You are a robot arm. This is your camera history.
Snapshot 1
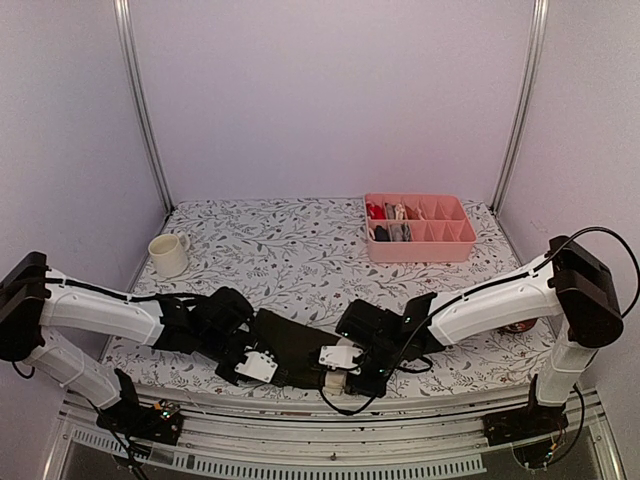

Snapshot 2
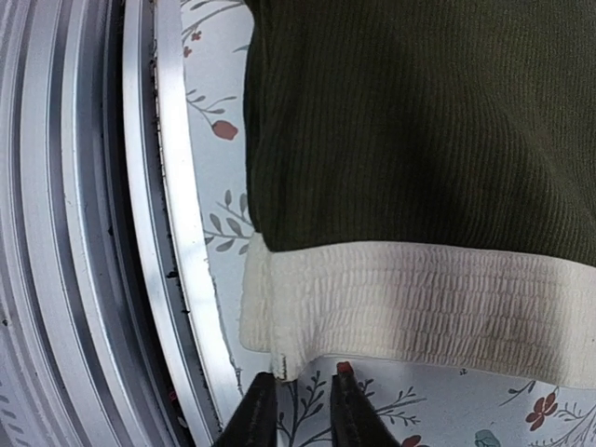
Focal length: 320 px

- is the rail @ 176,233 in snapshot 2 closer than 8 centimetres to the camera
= No
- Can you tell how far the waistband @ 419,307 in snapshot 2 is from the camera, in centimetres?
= 8.1
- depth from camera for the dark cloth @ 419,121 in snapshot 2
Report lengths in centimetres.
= 7.9
